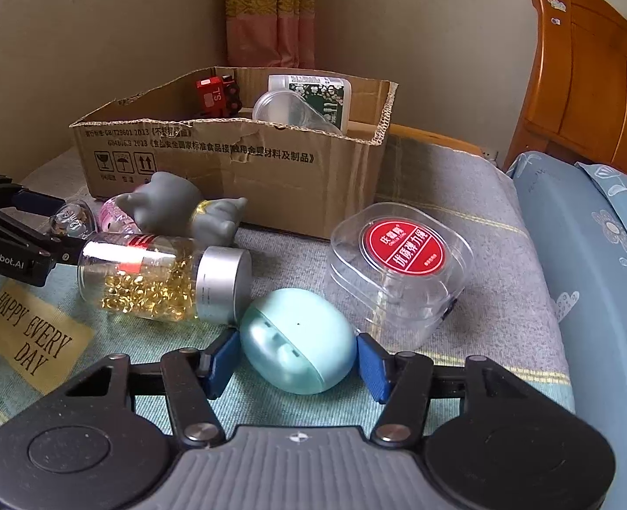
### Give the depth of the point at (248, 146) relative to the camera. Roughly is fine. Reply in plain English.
It's 18cm away.

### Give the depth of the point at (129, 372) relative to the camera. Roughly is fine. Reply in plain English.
It's 8cm away.

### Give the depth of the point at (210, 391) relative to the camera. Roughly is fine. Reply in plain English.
It's 9cm away.

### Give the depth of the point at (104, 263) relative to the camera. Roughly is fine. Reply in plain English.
It's 15cm away.

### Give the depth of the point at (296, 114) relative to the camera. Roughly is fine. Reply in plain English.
It's 27cm away.

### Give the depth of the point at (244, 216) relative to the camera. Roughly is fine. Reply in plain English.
It's 22cm away.

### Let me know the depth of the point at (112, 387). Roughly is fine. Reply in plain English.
Around 7cm.

